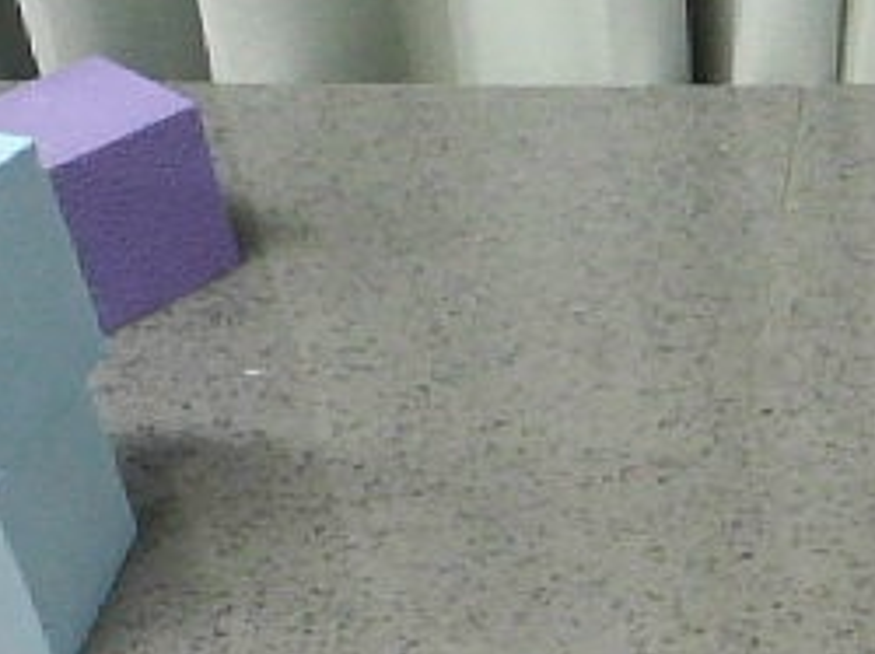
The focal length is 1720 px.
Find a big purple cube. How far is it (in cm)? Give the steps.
Pixel: (120, 138)
Endpoints: (46, 77), (200, 285)
Apparent size = sqrt((200 - 46)^2 + (285 - 77)^2) = 259 px
Real size: about 8.1 cm
Distance = focal length * real size / apparent size = 1720 * 8.1 / 259 = 53.8 cm
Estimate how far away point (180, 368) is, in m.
0.536
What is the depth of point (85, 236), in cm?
53.4
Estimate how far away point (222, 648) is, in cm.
43.6
